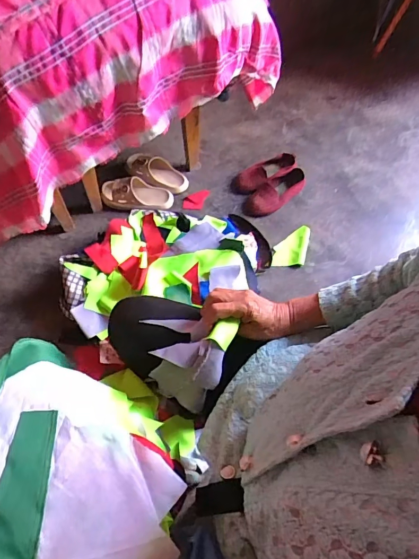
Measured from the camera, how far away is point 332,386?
30.4 cm

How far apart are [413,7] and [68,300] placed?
1.76 meters

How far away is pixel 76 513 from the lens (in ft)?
1.41

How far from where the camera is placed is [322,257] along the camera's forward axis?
1149mm

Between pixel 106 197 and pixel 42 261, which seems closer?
pixel 42 261

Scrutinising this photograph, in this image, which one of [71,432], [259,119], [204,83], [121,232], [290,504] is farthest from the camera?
[259,119]

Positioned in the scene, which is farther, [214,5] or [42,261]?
[42,261]

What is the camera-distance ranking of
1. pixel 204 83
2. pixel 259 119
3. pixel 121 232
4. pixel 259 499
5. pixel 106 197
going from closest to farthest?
pixel 259 499
pixel 204 83
pixel 121 232
pixel 106 197
pixel 259 119

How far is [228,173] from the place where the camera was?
4.303 ft

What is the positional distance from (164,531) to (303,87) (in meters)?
1.51

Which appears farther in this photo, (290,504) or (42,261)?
(42,261)

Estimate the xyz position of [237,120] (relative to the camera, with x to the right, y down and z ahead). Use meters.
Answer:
(0.104, -0.595, 1.480)

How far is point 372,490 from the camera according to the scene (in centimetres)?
23.4

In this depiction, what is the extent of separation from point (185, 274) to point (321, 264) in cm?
40.4

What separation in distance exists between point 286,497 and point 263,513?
0.163ft

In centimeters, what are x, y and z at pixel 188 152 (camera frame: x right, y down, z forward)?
(-6.6, -40.1, 124.8)

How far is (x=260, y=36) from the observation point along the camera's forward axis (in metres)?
0.93

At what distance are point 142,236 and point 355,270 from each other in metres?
0.61

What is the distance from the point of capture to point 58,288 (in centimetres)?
108.5

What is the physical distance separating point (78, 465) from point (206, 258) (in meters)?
0.65

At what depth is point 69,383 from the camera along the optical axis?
534mm

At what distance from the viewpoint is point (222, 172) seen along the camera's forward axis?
1309 mm

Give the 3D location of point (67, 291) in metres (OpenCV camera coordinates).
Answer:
(-0.352, 0.031, 0.976)
